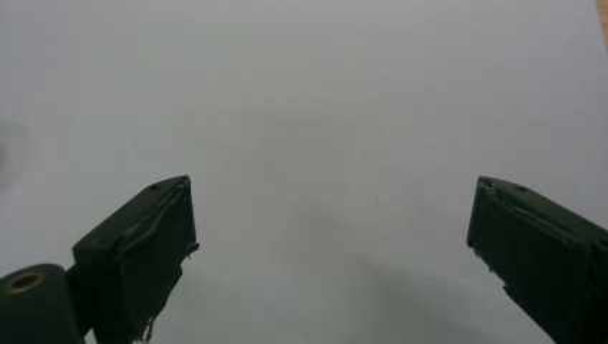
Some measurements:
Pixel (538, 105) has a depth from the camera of 185 millimetres.
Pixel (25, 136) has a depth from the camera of 176 millimetres.
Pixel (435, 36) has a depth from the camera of 216 millimetres.
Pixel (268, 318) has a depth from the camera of 129 millimetres.
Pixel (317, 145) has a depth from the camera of 172 millimetres.
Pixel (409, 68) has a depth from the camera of 201 millimetres.
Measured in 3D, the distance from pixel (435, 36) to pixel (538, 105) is 79 millimetres.
